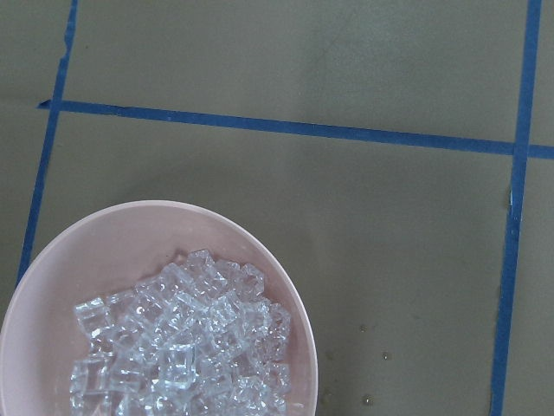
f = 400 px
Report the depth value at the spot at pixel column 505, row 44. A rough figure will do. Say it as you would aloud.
thirty-two centimetres
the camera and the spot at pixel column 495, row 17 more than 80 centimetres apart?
no
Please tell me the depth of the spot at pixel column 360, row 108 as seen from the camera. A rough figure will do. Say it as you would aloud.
thirty-three centimetres
